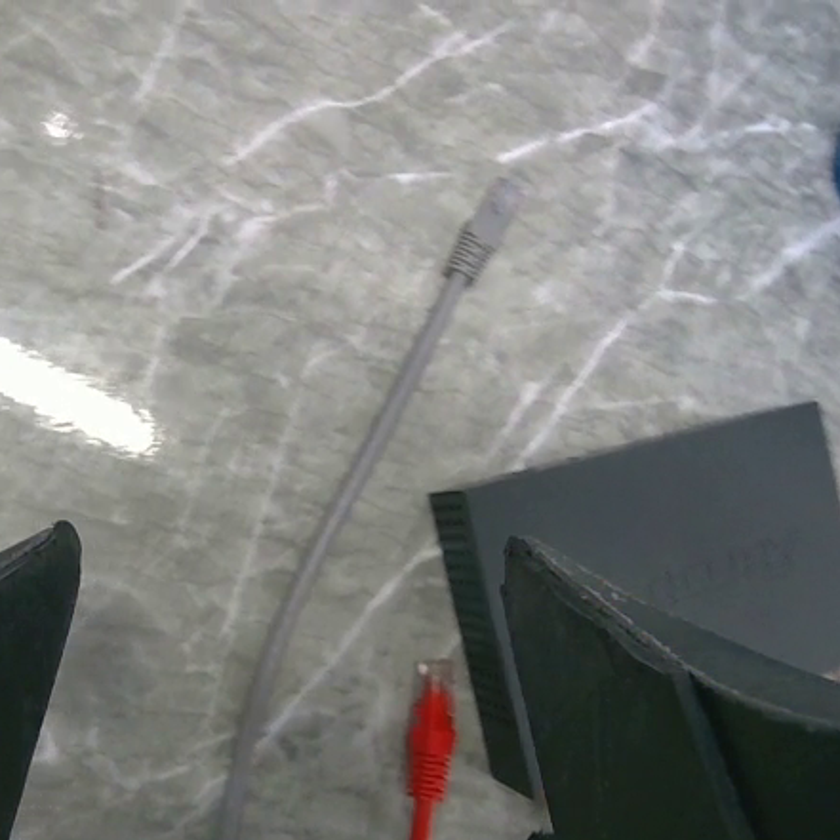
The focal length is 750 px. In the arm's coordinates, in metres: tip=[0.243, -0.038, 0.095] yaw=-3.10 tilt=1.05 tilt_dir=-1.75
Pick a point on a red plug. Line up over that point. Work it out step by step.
Red plug: pixel (433, 732)
Where the gripper would land: (202, 552)
Offset right in the image ≈ 0.073 m
Offset up in the image ≈ -0.055 m
Image right, in the arm's axes = (cos(yaw), sin(yaw)) = (cos(-3.10), sin(-3.10)) = (-0.999, -0.042)
Image up, in the arm's axes = (-sin(yaw), cos(yaw)) = (0.042, -0.999)
Move = offset right × image right + offset up × image up = 0.073 × (-0.999, -0.042) + (-0.055) × (0.042, -0.999) = (-0.075, 0.052) m
Goal = tip + move = (0.243, -0.038) + (-0.075, 0.052) = (0.168, 0.014) m
Length of the move = √((-0.075)² + 0.052²) = 0.091 m
Lined up already (within 0.02 m)? 0.091 ≥ 0.02, so no
